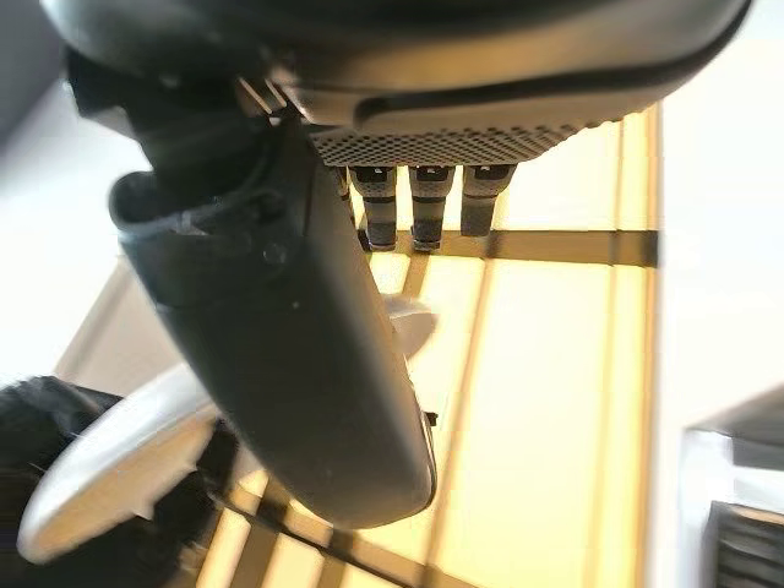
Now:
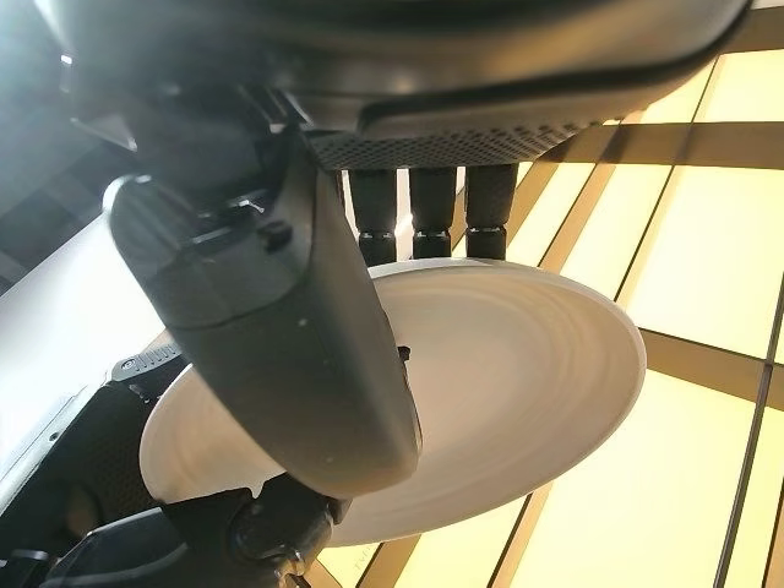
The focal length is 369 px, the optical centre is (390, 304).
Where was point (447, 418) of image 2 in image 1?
hidden
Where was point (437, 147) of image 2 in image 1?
on the gripper
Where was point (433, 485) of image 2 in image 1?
hidden
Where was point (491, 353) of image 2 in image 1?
hidden
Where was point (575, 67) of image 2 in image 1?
on the gripper
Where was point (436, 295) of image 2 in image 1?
hidden
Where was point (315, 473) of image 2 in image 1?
on the gripper
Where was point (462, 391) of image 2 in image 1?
hidden
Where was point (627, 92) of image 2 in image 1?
on the gripper
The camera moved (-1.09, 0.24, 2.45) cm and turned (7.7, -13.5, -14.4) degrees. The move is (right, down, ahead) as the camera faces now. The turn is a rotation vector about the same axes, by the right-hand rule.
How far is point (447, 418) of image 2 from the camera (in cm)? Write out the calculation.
In image 1: hidden, so can't triangulate
Depth by eye ≈ 18.7 cm
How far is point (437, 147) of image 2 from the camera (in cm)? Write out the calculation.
In image 1: it moves with the camera, so can't triangulate
Depth by eye ≈ 6.7 cm
